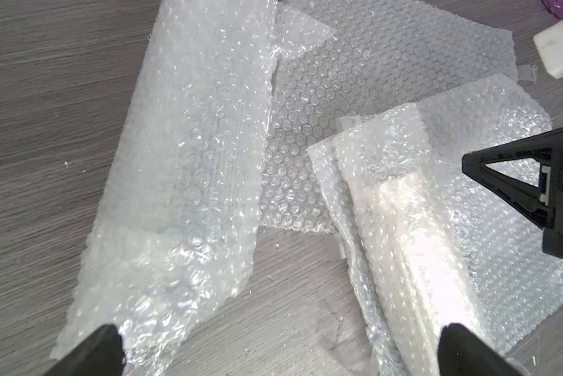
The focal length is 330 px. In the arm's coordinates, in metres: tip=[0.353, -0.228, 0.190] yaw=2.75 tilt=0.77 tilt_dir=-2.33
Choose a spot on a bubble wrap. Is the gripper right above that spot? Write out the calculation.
Bubble wrap: pixel (172, 240)
Spot straight below the gripper: (220, 298)
Gap right in the picture: about -0.027 m
Gap up in the picture: about 0.028 m
Picture right, in the arm's axes = (cos(yaw), sin(yaw)) = (cos(2.75), sin(2.75)) = (-0.924, 0.382)
Picture up, in the arm's axes = (-sin(yaw), cos(yaw)) = (-0.382, -0.924)
Move = gap right * picture right + gap up * picture up = -0.027 * (-0.924, 0.382) + 0.028 * (-0.382, -0.924) = (0.014, -0.036) m
Target = tip + move = (0.353, -0.228) + (0.014, -0.036) = (0.367, -0.264) m
Length of the move = sqrt(0.014^2 + (-0.036)^2) = 0.039 m
Lined up (within 0.02 m)? 0.039 >= 0.02, so no
